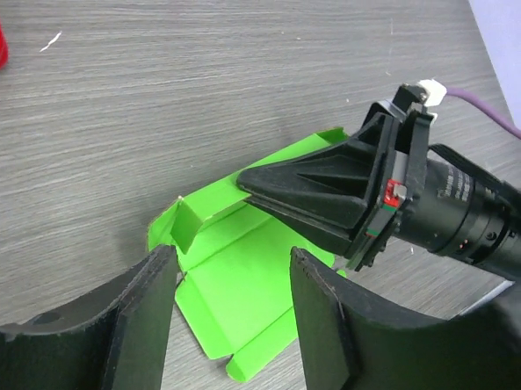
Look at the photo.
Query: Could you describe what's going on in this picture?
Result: A black robotic gripper with a purple cable is holding the edge of a bright green, open box-like object. Two dark gripper fingers poke in from the bottom of the view, and a bit of something red shows at the upper left.
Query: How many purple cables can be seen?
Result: One
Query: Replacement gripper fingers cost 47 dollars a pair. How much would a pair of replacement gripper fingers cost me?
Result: 47 dollars
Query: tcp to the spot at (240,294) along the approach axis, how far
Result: I'd say 5.4 centimeters.
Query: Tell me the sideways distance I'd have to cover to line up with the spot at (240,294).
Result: My estimate is 0.3 centimeters right.
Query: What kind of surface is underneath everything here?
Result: A greyish wood-grain surface
